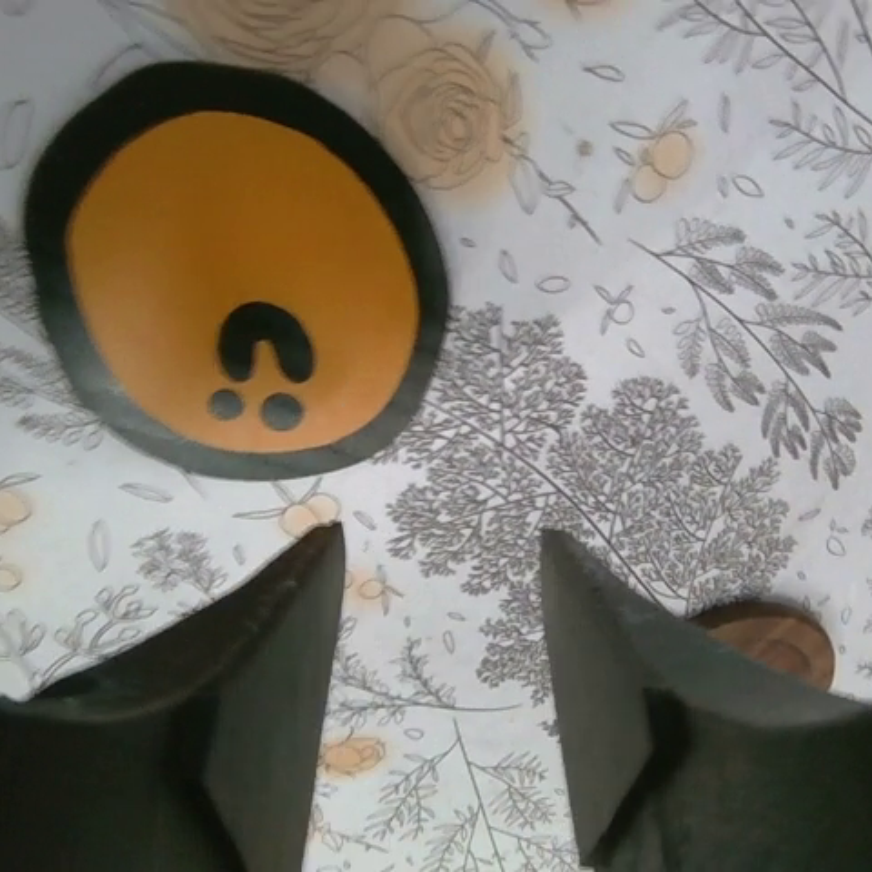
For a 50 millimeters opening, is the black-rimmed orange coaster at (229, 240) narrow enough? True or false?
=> False
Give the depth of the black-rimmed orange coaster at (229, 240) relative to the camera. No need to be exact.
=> 154 millimeters
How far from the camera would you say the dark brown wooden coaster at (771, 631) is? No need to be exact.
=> 255 millimeters
